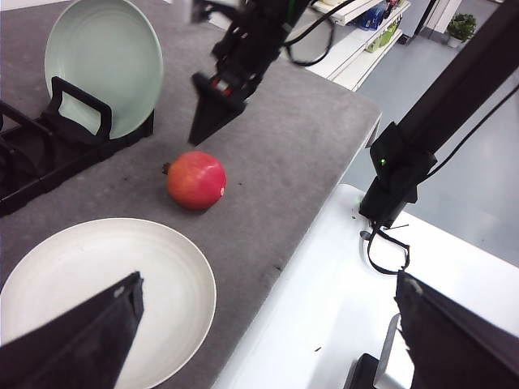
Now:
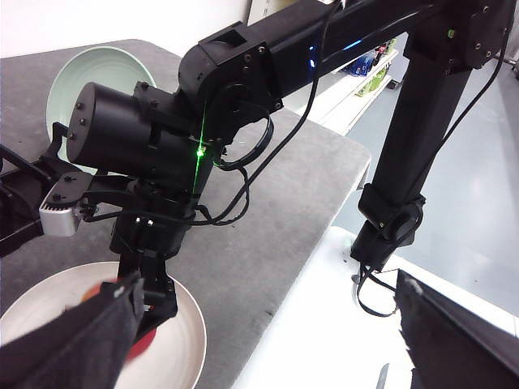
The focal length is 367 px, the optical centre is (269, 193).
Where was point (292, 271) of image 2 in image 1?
[300, 228]
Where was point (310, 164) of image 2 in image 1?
[319, 120]
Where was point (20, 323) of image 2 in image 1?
[30, 278]
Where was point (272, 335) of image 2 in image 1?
[280, 288]
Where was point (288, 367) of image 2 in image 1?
[297, 319]
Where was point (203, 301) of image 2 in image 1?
[211, 257]
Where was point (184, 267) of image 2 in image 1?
[192, 223]
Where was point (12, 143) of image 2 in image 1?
[12, 100]
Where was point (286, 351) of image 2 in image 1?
[295, 304]
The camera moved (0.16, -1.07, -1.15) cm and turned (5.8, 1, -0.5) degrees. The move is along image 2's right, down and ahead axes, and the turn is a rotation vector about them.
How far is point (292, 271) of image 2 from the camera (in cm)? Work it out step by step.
Same point in image 1: (300, 228)
Lens distortion: small
With the camera's turn undone = (300, 228) rotated by (-5.8, -1, 0.5) degrees = (293, 266)
Shift in y = 266 - 271 = -5 px, too small to triangulate
Estimated depth ≈ 54.8 cm
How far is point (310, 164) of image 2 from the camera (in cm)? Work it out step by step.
Same point in image 1: (319, 120)
Lens distortion: small
With the camera's turn undone = (319, 120) rotated by (-5.8, -1, 0.5) degrees = (312, 159)
Shift in y = 159 - 164 = -5 px, too small to triangulate
Estimated depth ≈ 82.2 cm
